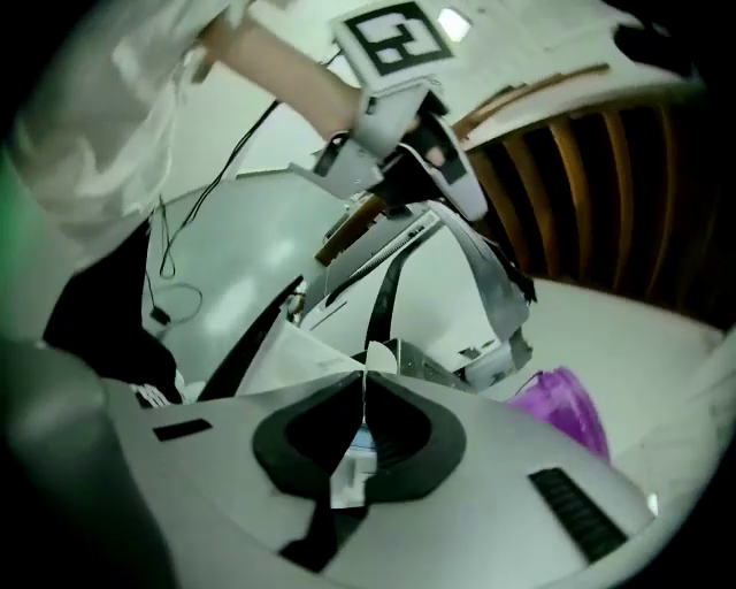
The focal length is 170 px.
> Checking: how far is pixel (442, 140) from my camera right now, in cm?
9.7 centimetres
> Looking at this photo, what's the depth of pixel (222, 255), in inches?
36.8 inches
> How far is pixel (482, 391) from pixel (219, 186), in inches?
108.5 inches
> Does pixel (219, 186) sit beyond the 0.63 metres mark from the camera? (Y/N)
Y
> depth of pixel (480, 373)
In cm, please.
84.3 centimetres
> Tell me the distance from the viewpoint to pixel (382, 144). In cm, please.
9.2 centimetres
